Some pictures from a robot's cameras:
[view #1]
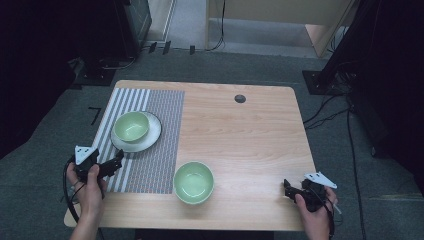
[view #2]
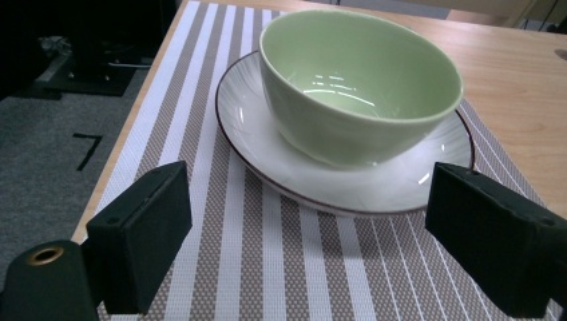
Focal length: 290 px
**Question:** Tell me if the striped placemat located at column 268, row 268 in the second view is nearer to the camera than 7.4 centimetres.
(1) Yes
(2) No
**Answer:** 2

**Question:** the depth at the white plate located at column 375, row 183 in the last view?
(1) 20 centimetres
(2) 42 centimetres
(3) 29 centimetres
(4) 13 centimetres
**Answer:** 1

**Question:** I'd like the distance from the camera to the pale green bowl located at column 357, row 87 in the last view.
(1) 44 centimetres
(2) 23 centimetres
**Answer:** 2

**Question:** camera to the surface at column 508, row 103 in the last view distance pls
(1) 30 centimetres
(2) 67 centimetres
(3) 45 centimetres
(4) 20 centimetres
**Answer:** 1

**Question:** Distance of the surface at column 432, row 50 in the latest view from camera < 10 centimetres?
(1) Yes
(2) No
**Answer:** 2

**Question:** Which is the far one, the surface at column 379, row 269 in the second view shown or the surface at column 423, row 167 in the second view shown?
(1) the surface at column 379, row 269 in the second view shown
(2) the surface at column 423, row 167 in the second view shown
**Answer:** 2

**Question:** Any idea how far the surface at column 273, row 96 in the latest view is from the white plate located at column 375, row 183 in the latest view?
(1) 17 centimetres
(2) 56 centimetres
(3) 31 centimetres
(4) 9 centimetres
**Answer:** 4

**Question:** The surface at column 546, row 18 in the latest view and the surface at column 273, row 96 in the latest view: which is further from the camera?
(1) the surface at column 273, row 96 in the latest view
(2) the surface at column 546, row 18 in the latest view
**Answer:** 2

